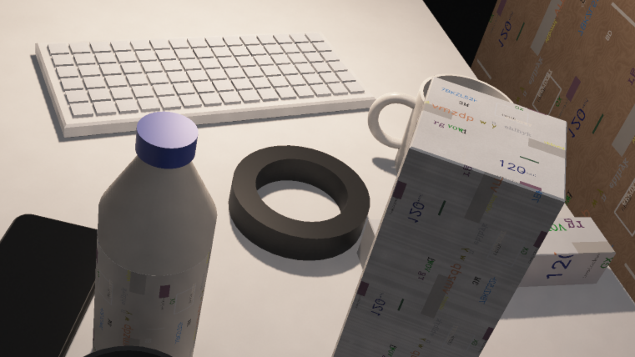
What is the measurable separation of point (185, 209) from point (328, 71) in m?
0.41

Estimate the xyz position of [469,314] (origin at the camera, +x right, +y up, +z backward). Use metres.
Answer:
(0.072, -0.065, -0.359)

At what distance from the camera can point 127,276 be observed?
402mm

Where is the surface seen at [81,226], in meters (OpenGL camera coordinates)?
(-0.170, -0.035, -0.550)

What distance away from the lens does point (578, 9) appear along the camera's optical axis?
3.805 feet

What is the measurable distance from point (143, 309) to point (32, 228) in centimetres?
16.6

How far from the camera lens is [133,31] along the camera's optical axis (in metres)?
0.78

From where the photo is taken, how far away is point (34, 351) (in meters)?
0.46

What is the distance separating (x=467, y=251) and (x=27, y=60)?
51.7 cm

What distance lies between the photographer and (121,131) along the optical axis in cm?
65.1

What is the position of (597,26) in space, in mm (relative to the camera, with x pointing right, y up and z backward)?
(415, 226, -1120)

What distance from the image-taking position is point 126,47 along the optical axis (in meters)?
0.73

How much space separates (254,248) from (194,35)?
31.3 centimetres

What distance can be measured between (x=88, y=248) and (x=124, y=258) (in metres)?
0.15

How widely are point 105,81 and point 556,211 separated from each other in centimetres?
48.0

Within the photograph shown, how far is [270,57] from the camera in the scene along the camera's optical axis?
773 millimetres

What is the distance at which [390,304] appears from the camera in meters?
0.37

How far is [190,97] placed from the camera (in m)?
0.69
